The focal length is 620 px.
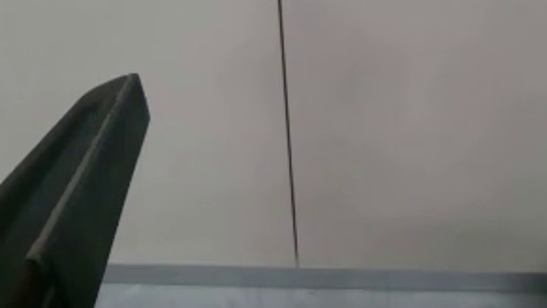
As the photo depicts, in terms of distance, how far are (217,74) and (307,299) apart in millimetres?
408

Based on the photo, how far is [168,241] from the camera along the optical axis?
771mm

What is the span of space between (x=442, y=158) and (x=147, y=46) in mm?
322

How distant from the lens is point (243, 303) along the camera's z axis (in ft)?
2.873

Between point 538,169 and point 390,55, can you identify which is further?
point 538,169

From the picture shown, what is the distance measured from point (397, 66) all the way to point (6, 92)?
1.265 feet

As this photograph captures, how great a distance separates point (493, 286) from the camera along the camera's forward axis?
84.5 cm

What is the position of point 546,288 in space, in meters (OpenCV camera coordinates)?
(0.383, 0.189, 0.840)

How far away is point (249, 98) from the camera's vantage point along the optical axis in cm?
61.2

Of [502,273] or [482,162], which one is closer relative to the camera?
[482,162]

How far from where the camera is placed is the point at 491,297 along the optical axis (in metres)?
0.851

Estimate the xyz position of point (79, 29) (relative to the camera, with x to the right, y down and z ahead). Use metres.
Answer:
(-0.176, -0.115, 0.573)

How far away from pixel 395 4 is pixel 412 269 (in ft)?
1.268

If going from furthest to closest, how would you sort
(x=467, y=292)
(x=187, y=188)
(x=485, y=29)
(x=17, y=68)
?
(x=467, y=292) > (x=187, y=188) > (x=17, y=68) > (x=485, y=29)

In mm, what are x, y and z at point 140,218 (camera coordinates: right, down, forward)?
(-155, 75, 746)

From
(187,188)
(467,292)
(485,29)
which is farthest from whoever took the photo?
(467,292)

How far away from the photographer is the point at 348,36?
21.87 inches

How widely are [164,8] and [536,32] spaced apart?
1.106 feet

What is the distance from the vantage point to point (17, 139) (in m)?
0.671

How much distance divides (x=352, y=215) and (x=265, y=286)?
23.0cm

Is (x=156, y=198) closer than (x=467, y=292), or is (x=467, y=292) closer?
(x=156, y=198)

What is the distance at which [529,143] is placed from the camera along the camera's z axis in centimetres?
62.1

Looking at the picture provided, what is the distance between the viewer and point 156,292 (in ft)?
2.945
